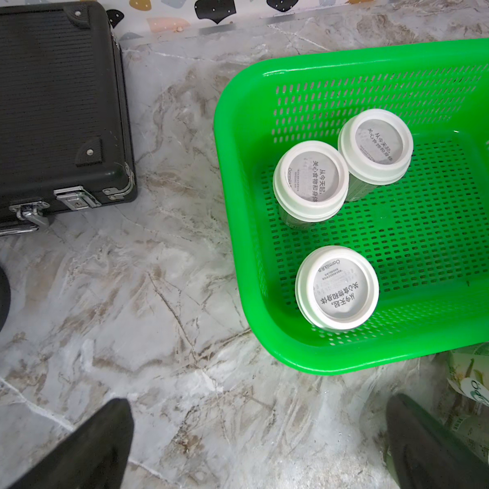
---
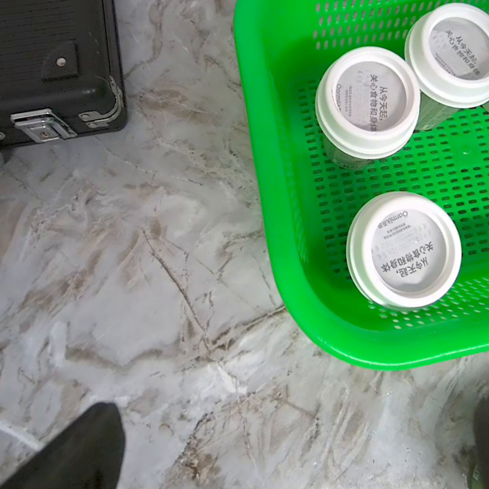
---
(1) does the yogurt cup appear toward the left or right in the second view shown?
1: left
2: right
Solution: 2
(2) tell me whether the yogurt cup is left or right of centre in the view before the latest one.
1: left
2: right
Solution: 2
